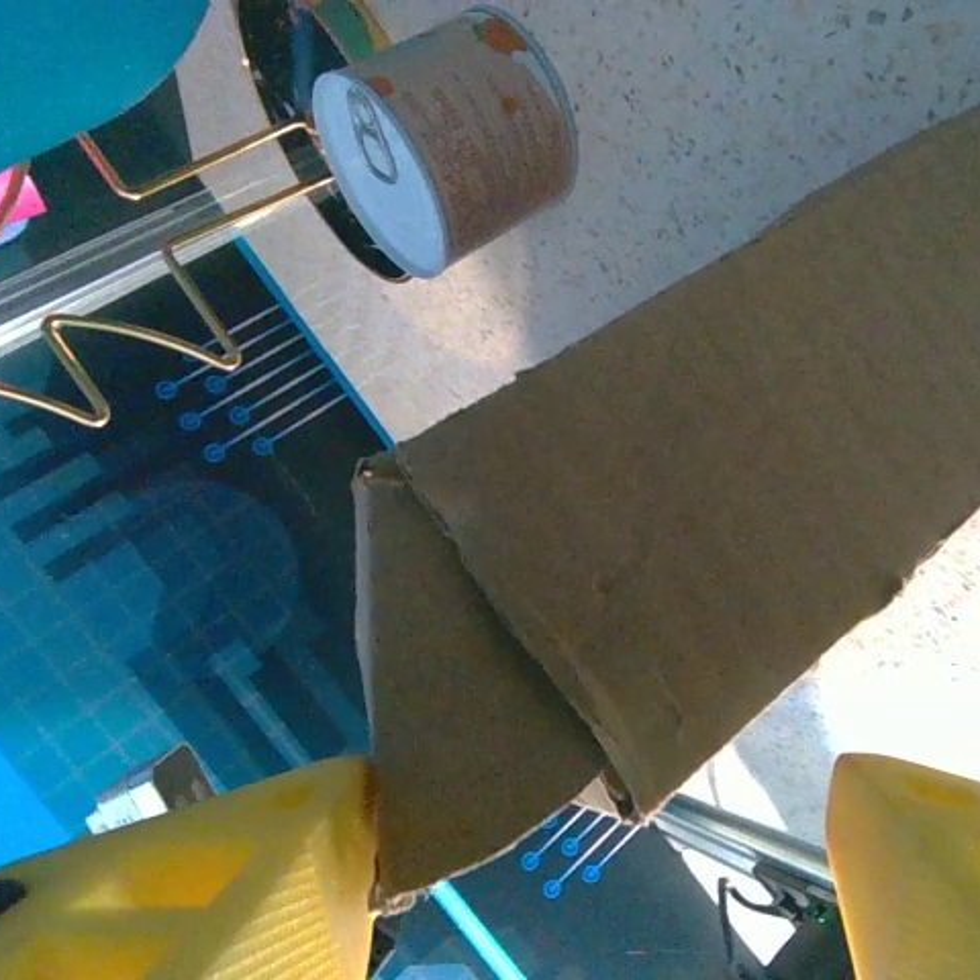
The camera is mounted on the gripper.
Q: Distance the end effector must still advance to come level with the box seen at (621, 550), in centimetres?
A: About 1.6 cm.
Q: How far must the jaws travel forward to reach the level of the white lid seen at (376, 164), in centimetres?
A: About 23.6 cm.
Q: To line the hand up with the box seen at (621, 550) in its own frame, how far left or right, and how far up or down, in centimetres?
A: 0.2 cm to the right, then 2.4 cm up.
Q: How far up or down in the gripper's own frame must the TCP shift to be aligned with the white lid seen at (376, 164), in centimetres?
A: 5.4 cm up.
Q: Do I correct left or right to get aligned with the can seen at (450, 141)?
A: Left.
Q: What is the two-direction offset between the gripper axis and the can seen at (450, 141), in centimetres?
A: 4.9 cm to the left, then 6.2 cm up.
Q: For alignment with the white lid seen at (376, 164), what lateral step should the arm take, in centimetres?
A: 8.0 cm to the left.
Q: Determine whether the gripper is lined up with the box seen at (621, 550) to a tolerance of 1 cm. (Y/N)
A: N.
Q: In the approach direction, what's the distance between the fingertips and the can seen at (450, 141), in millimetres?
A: About 213 mm.
